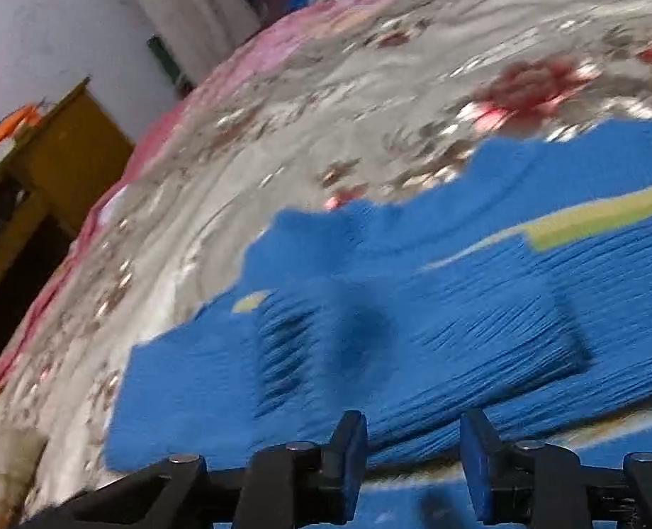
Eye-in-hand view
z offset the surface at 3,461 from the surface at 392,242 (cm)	9.5
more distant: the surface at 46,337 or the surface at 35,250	surface at 35,250
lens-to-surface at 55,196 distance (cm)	128.9
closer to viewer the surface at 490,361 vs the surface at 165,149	surface at 490,361
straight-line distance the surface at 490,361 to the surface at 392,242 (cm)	13.8
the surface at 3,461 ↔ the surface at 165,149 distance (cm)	64.9
